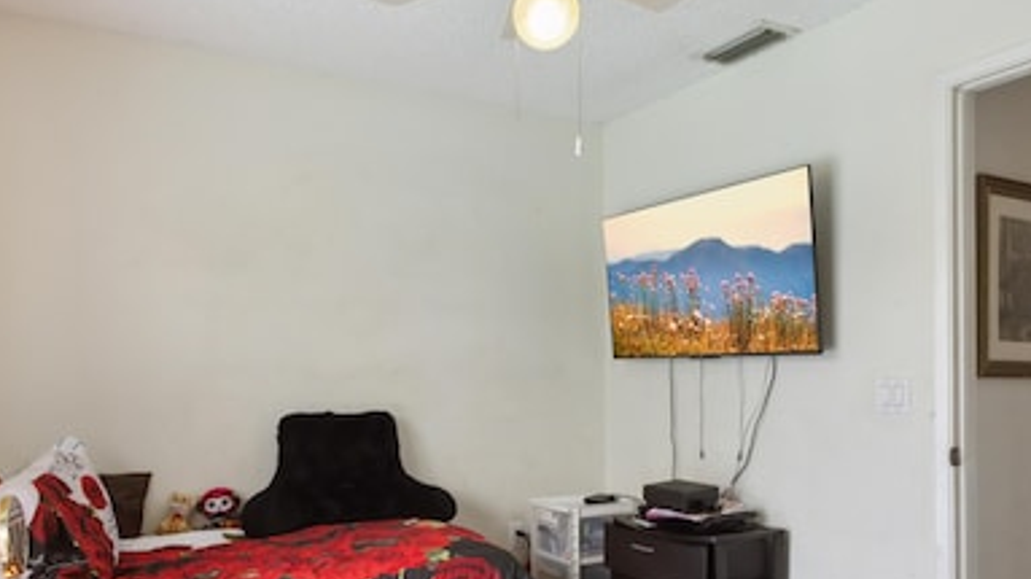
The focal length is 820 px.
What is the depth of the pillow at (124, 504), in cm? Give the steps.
Edge pixels: (126, 472), (126, 538)
True span ≈ 25.3 cm
Span in the image = 538 − 472 = 66 px
Distance = focal length × true span ÷ span in the image = 820 × 25.3 ÷ 66 = 314.3 cm
